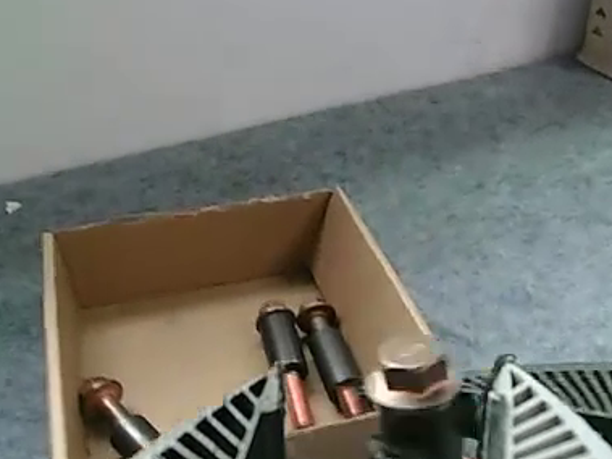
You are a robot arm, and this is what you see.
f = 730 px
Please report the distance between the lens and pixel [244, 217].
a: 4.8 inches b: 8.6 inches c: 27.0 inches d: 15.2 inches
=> d
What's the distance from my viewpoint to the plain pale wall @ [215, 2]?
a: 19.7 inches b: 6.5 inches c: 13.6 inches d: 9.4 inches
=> a
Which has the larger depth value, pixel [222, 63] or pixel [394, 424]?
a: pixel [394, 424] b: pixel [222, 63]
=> b
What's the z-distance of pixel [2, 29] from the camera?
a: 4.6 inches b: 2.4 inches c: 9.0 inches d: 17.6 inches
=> d
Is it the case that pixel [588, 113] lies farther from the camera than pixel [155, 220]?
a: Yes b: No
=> a
